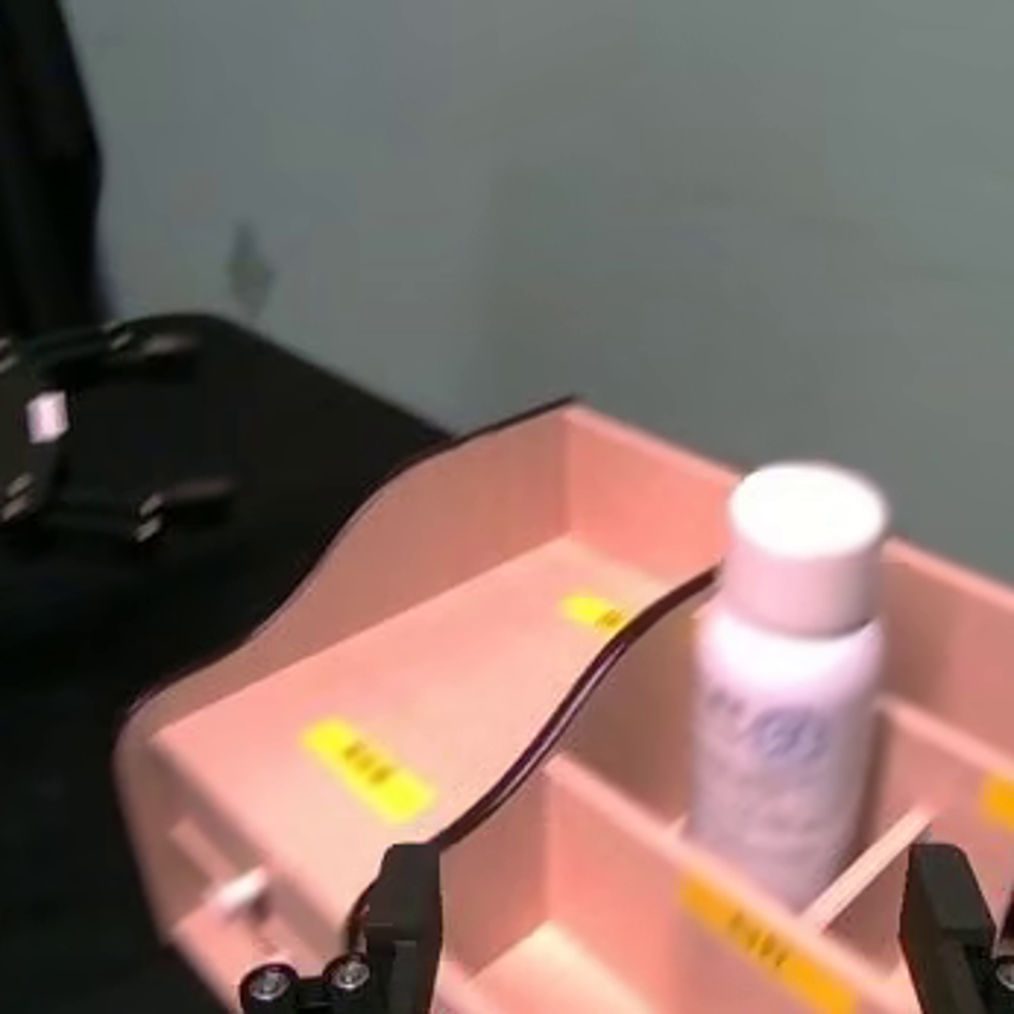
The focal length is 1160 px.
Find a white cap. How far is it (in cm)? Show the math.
Position in the image: (798, 572)
Edges: (731, 539), (880, 558)
Size in pixels = √((880 - 731)² + (558 - 539)²) = 150 px
Actual size ≈ 3.2 cm
Depth = focal length × actual size / size in pixels = 1160 × 3.2 / 150 = 24.7 cm
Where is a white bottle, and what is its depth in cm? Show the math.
Position in the image: (792, 646)
Edges: (699, 672), (874, 694)
Size in pixels = √((874 - 699)² + (694 - 672)²) = 176 px
Actual size ≈ 4.0 cm
Depth = focal length × actual size / size in pixels = 1160 × 4.0 / 176 = 26.4 cm
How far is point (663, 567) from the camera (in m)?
0.415
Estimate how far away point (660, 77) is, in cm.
51.8
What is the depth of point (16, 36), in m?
0.901
